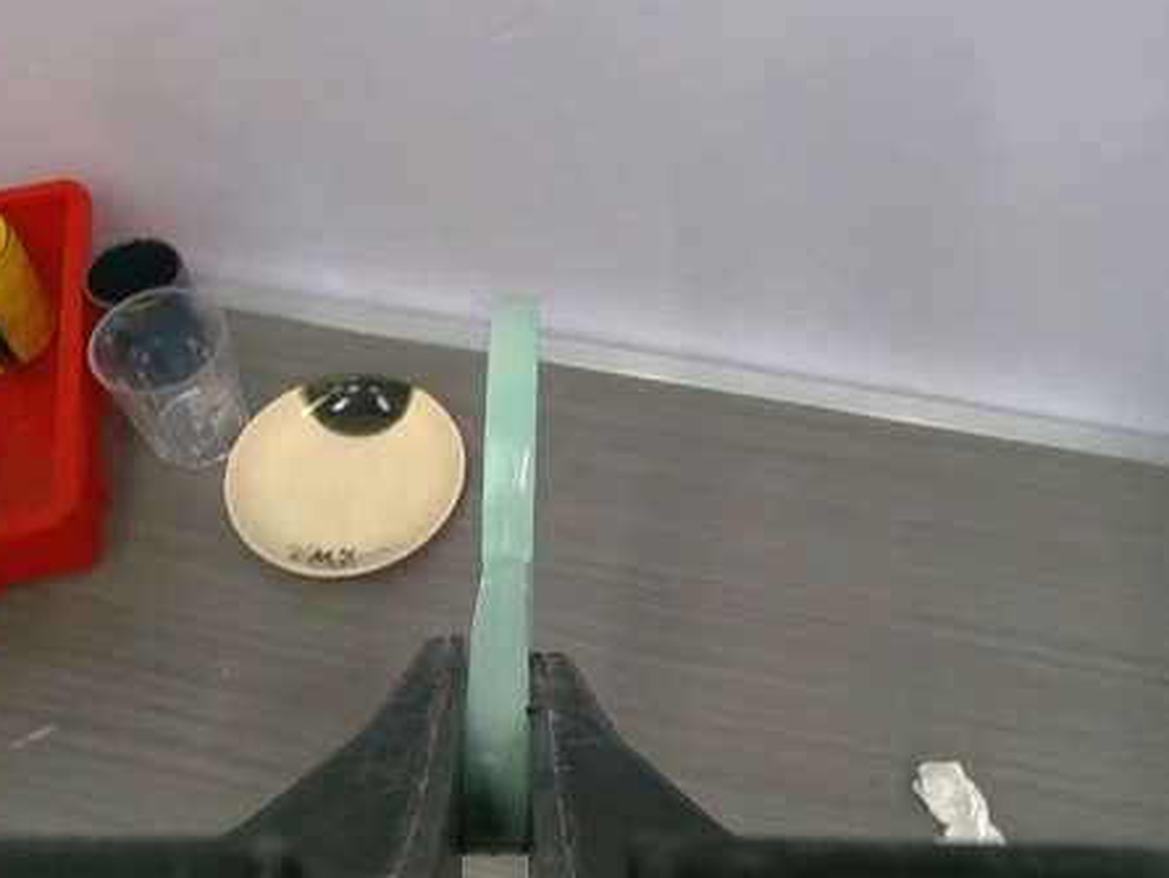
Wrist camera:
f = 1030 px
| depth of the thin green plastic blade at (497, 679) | 11.9 cm |
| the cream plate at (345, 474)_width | 14.9 cm |
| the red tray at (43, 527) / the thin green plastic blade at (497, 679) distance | 51.0 cm |
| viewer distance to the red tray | 55.9 cm |
